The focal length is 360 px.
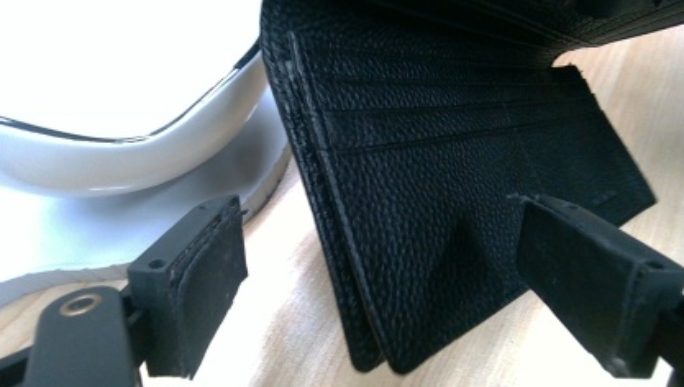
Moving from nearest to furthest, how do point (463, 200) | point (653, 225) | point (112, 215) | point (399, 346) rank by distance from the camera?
point (399, 346)
point (463, 200)
point (112, 215)
point (653, 225)

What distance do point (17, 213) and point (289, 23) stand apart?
0.142 metres

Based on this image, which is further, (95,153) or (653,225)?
(653,225)

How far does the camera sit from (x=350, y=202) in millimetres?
100

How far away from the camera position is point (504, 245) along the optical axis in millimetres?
129

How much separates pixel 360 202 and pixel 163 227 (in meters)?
0.096

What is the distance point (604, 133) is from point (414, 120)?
149mm

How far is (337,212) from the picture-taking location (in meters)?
0.099

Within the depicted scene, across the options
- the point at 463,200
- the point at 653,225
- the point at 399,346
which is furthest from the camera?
the point at 653,225

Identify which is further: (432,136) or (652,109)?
(652,109)

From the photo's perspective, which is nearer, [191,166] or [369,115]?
[369,115]

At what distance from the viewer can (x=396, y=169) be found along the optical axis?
0.110 m

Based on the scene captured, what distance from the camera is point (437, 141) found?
0.357ft

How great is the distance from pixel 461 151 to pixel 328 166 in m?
0.046

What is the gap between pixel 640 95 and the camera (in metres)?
0.231

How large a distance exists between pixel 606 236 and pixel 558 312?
0.023 m

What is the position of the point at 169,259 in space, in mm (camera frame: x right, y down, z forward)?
(-32, 12, 66)

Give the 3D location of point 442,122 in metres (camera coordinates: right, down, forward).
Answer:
(0.032, -0.023, 0.113)

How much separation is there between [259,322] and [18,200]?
0.381ft

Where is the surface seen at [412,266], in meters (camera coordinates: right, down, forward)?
(0.021, 0.022, 0.106)

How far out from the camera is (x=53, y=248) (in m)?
0.143

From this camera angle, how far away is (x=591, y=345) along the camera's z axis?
7.4 cm

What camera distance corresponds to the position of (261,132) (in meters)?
0.178
